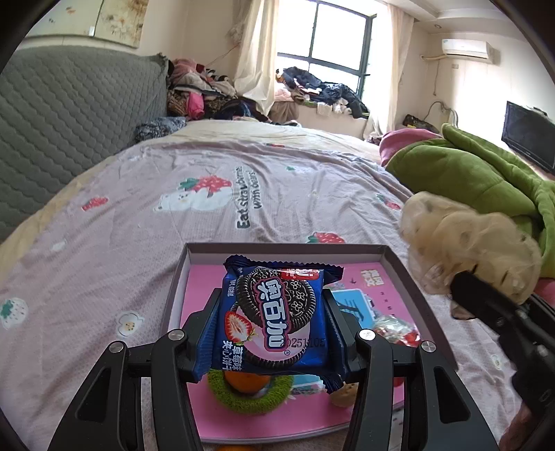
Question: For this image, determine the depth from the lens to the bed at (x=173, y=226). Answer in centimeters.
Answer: 32.1 centimeters.

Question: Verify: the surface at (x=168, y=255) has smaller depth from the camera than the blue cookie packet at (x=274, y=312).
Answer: No.

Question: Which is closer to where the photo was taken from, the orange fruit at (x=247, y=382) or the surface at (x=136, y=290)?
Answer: The orange fruit at (x=247, y=382).

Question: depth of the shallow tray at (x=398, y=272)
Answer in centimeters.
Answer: 27.4 centimeters.

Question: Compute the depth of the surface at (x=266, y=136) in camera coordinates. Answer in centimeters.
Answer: 97.6 centimeters.

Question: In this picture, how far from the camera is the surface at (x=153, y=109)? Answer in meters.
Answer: 1.010 meters.

